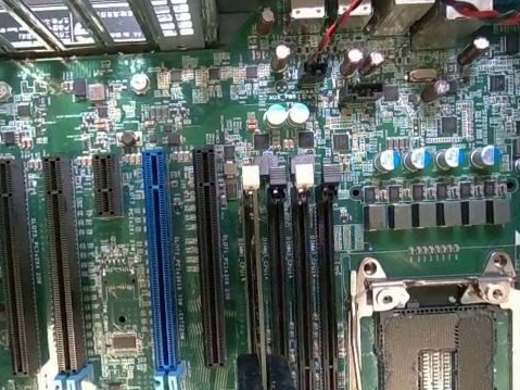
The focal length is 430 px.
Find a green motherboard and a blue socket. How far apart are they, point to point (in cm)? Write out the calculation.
Green motherboard: pixel (126, 297), depth ≈ 18.2 cm
Blue socket: pixel (159, 276), depth ≈ 17.4 cm
Difference in the image plane ≈ 1.8 cm
Depth difference = 18.2 − 17.4 = 0.8 cm
Distance = √(difference in the image plane² + depth difference²) = √(1.8² + 0.8²) = 2.0 cm
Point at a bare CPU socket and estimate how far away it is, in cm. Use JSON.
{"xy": [440, 357], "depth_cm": 18.3}
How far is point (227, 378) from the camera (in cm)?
18.4
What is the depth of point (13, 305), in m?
0.174
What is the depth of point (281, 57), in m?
0.164
